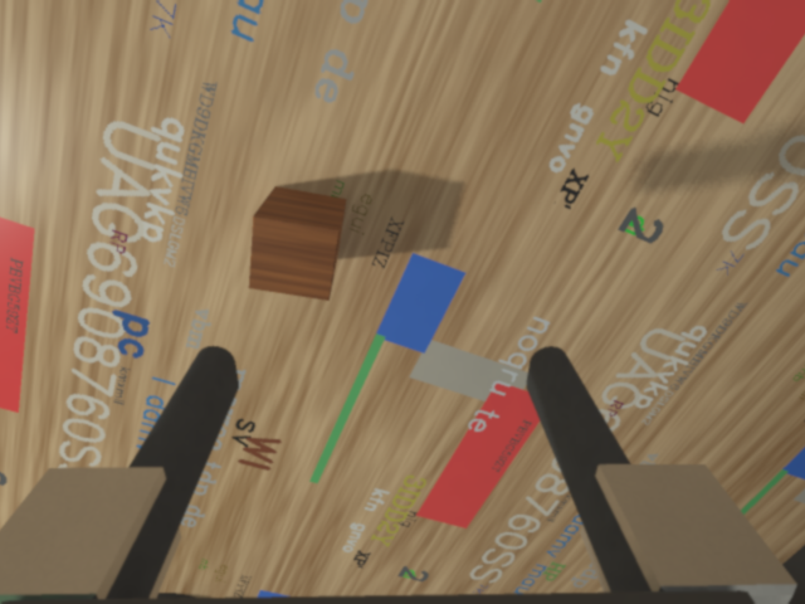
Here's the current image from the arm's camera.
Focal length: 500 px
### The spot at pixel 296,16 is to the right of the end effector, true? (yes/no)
no

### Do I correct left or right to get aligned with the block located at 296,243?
left

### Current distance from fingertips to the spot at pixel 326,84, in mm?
~149 millimetres

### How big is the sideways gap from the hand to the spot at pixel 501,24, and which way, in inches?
right 2.0 inches

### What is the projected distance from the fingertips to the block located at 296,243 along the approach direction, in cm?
~8.5 centimetres

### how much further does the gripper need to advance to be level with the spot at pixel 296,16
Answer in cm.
~13.2 centimetres

